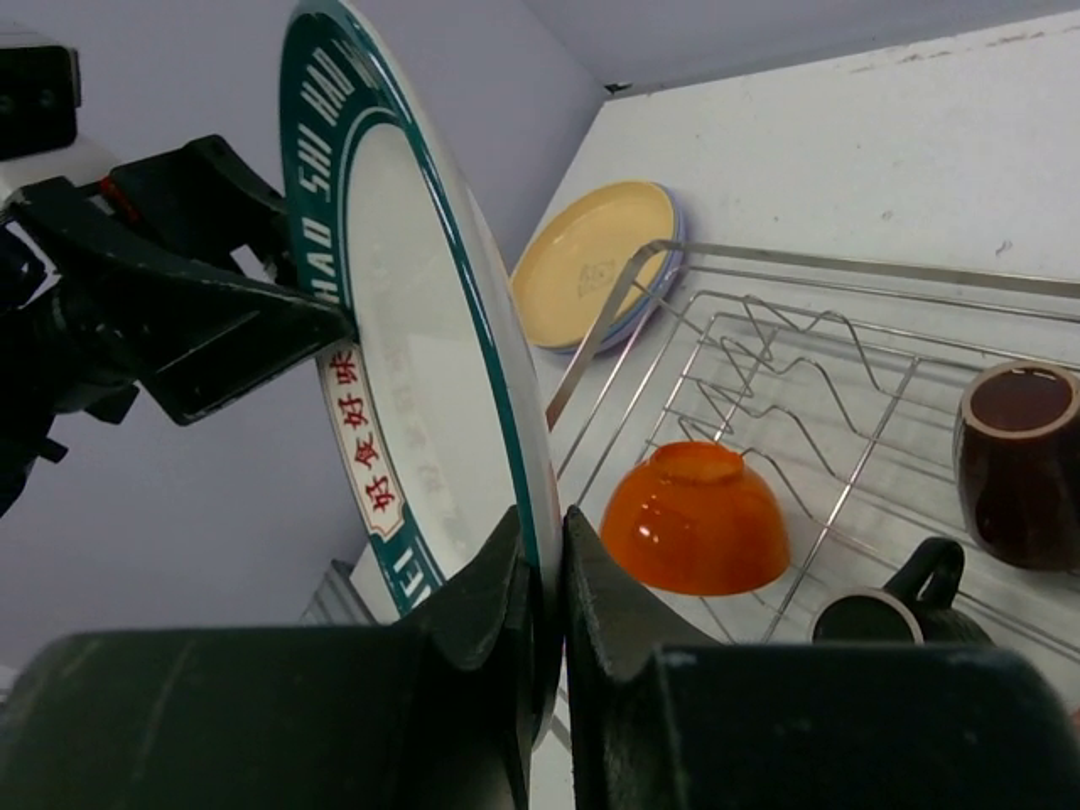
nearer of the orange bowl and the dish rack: the orange bowl
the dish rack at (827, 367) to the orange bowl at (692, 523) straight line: 17.8 centimeters
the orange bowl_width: 10.3 centimeters
